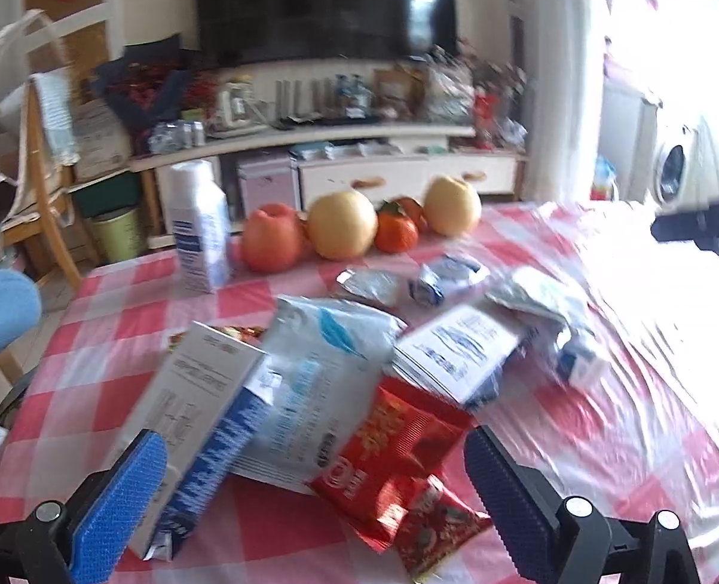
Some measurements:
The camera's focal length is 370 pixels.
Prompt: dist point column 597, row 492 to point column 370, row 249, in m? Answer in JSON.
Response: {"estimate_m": 0.351}

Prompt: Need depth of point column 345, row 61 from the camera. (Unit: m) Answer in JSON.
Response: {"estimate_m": 1.420}

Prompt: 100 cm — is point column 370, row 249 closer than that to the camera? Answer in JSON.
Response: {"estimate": true}

